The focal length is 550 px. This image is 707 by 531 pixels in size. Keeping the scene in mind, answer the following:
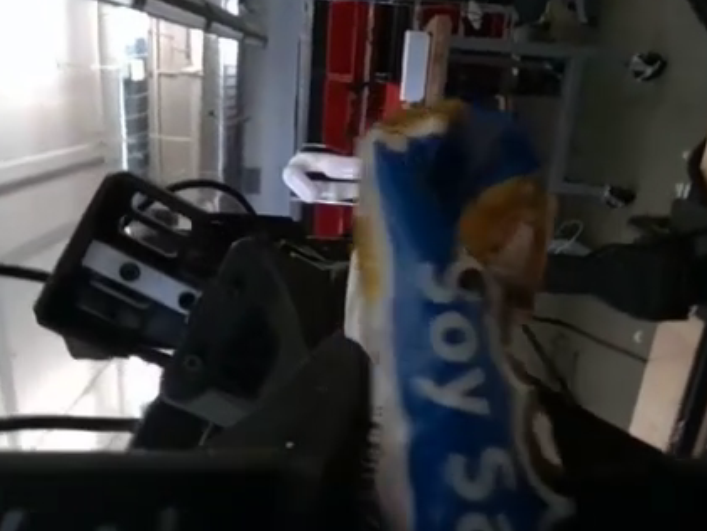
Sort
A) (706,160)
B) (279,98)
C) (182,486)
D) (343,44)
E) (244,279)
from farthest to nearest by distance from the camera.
1. (279,98)
2. (343,44)
3. (706,160)
4. (244,279)
5. (182,486)

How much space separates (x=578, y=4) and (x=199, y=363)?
3.75 m

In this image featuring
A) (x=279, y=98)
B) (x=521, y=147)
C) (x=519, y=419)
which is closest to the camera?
(x=519, y=419)

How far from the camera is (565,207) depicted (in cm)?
348.2

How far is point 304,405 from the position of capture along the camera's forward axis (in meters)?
0.07

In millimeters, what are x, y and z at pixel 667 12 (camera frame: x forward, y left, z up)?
(2522, -1489, 1199)

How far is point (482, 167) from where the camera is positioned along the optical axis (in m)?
0.10

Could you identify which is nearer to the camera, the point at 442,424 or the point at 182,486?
the point at 182,486

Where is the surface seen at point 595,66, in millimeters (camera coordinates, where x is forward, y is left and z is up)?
(3278, -1480, 1219)

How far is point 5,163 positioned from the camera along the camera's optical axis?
3841mm

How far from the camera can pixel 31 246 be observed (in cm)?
420.4

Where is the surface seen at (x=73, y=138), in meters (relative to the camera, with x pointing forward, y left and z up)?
(4.523, 2.352, 1.064)

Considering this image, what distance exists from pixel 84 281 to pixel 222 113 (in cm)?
568.0

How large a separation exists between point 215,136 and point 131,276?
567.4 centimetres

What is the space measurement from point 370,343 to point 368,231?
0.02 meters

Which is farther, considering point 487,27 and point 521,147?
point 487,27

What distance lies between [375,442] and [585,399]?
3.53m

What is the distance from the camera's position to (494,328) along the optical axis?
0.260ft

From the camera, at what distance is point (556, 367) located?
357.5 centimetres

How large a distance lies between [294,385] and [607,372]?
3278 mm

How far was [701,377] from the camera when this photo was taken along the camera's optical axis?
2.137 feet

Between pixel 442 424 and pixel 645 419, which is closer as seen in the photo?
pixel 442 424

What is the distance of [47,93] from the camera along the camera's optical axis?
4.15m
